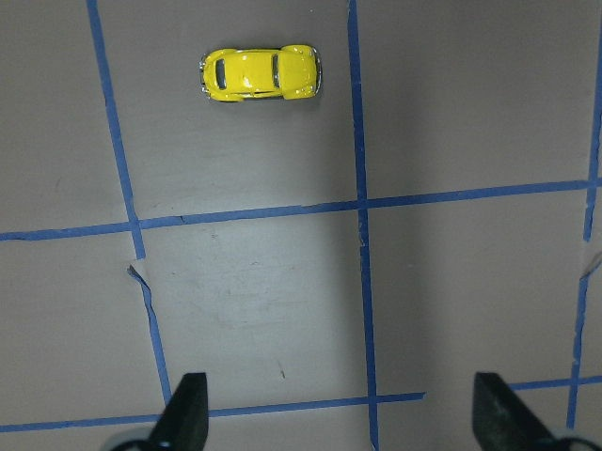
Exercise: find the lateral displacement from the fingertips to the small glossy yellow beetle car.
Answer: It comes to 76 millimetres left.
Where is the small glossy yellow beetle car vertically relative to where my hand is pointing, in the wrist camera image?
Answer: Nudge it 167 millimetres up.
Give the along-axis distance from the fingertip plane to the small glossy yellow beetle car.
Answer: Looks like 254 millimetres.
